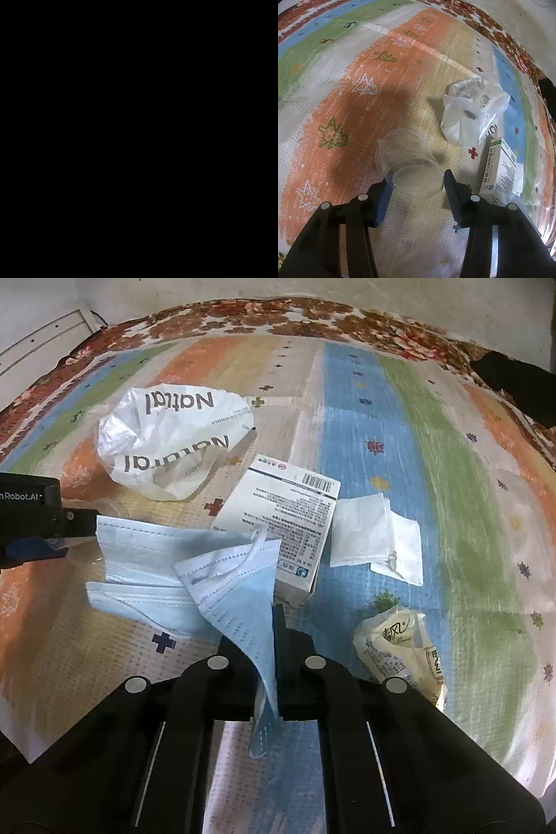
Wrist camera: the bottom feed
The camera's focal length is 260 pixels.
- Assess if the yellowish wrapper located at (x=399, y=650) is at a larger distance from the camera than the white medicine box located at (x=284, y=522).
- No.
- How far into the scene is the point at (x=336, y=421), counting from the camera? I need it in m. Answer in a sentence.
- The distance from the camera to the point at (x=336, y=421) is 0.277 m.
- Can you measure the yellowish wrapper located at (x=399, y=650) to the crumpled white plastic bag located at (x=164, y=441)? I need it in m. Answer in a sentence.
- Going straight from the yellowish wrapper located at (x=399, y=650) to the crumpled white plastic bag located at (x=164, y=441) covers 0.213 m.
